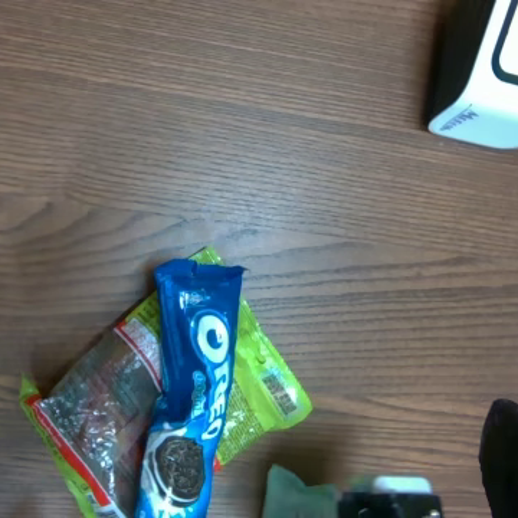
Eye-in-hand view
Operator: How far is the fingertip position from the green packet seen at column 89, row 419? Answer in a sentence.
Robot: I'd put it at 8.7 inches.
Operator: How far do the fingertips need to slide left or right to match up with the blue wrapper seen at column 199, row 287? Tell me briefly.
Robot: Just about 0.7 inches to the left.
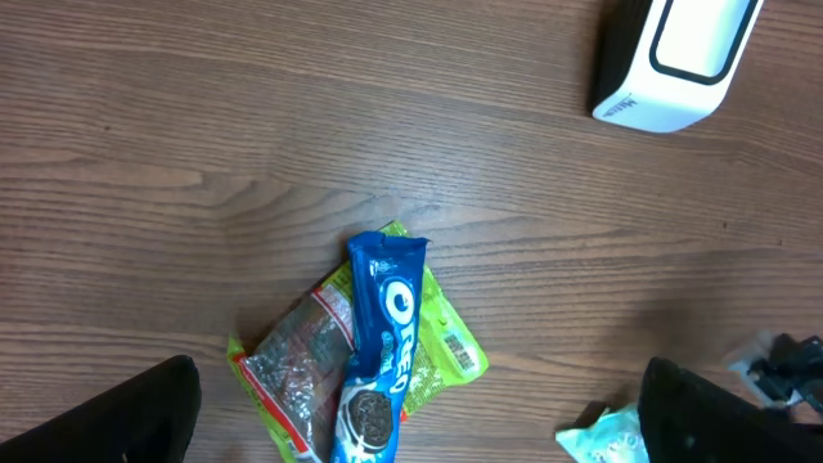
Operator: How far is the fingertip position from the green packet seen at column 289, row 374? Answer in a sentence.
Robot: I'd put it at 8.9 inches.
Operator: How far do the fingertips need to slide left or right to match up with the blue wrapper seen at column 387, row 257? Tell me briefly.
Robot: Just about 0.7 inches to the left.
